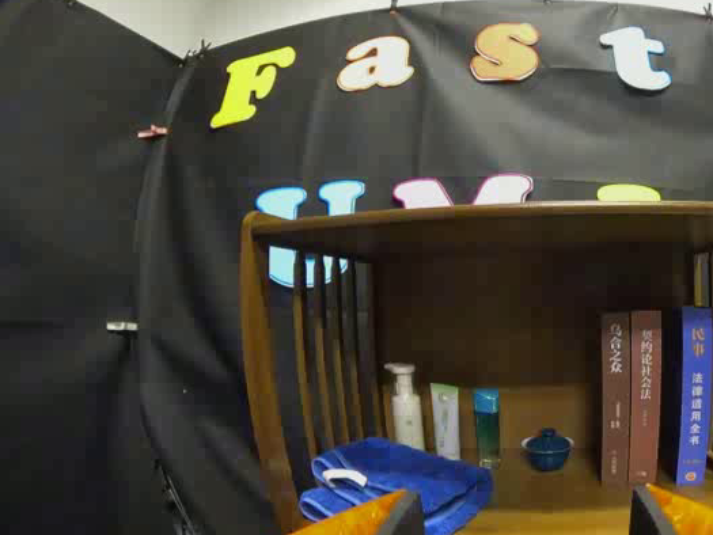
Prompt: I want to know how far pixel (581, 196) is from the camera. [centimeters] Tell me briefly.
Response: Pixel (581, 196) is at a depth of 104.5cm.

Prompt: What's the range from the camera to pixel (258, 78), in centimeters? Tell me briefly.
Response: The distance from the camera to pixel (258, 78) is 148.3cm.

Prompt: I'd like to know which is nearer the camera: pixel (523, 0) or pixel (317, 463). Tell me briefly.
Response: Pixel (523, 0) and pixel (317, 463) differ in depth, and the closer of them is pixel (317, 463).

Prompt: Of the two, pixel (477, 166) and pixel (307, 133), which one is farther back? Tell me briefly.
Response: Of pixel (477, 166) and pixel (307, 133), the camera is farther from pixel (307, 133).

Prompt: Range to pixel (602, 327), in centimeters? Tell me briefly.
Response: Pixel (602, 327) lies at roughly 47.0cm from the camera.

Prompt: how far pixel (581, 196) from pixel (258, 78)
[centimeters] Tell me briefly.
Response: Pixel (258, 78) lies at a distance from pixel (581, 196) of about 122.2cm.

